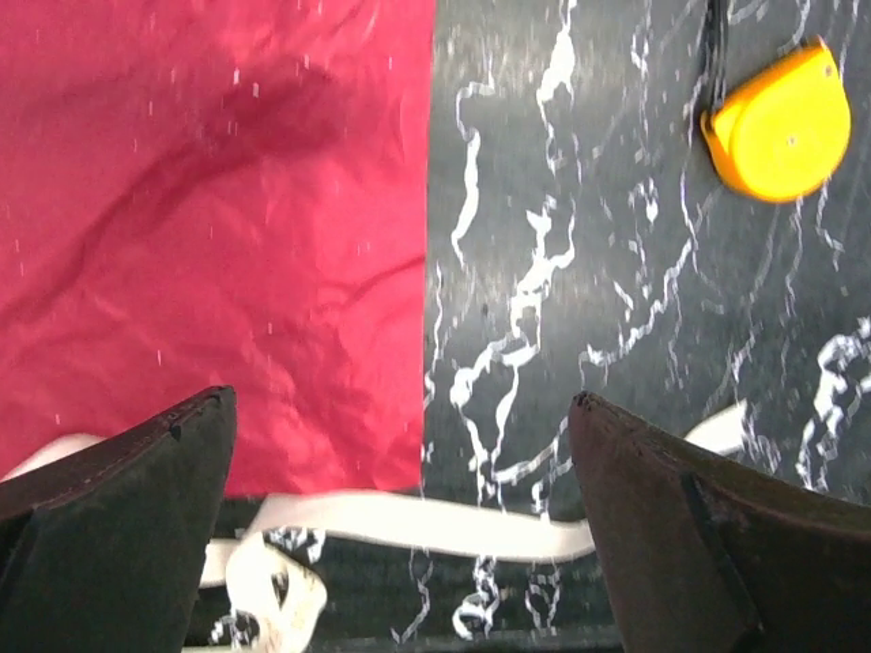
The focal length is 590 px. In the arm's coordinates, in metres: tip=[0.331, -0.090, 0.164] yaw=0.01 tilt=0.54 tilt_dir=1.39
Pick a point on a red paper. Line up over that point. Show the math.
Red paper: pixel (136, 166)
Going straight down, the gripper lands at: (370, 266)
Offset right in the picture ≈ -0.102 m
Offset up in the picture ≈ 0.049 m
Picture right, in the arm's axes = (cos(yaw), sin(yaw)) = (cos(0.01), sin(0.01)) = (1.000, 0.010)
Picture up, in the arm's axes = (-sin(yaw), cos(yaw)) = (-0.010, 1.000)
Move = offset right * picture right + offset up * picture up = -0.102 * (1.000, 0.010) + 0.049 * (-0.010, 1.000) = (-0.102, 0.048) m
Target = tip + move = (0.331, -0.090) + (-0.102, 0.048) = (0.229, -0.042) m
Distance to move = sqrt((-0.102)^2 + 0.048^2) = 0.113 m
Lined up before the move (within 0.02 m)? 0.113 >= 0.02, so no
